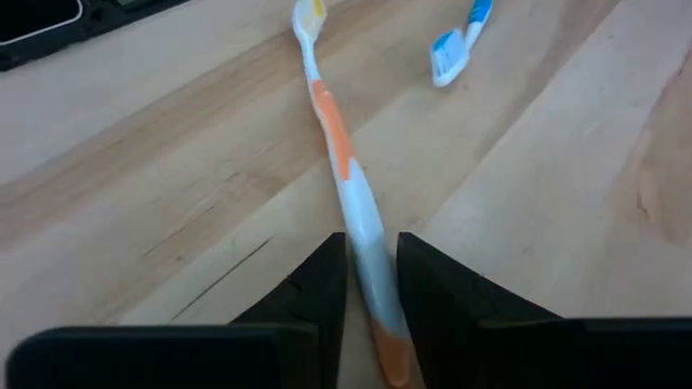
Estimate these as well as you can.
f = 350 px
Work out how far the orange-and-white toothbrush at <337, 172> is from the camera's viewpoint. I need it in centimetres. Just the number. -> 12.2
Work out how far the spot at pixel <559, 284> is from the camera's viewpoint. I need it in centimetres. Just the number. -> 10.6
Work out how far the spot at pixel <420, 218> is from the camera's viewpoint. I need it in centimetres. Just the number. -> 11.8
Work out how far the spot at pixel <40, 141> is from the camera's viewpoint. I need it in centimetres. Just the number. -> 13.1
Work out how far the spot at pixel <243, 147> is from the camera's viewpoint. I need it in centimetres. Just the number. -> 13.3
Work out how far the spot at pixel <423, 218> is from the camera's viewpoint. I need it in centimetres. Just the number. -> 11.8
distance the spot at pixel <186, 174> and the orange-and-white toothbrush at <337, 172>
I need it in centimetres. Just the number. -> 5.4
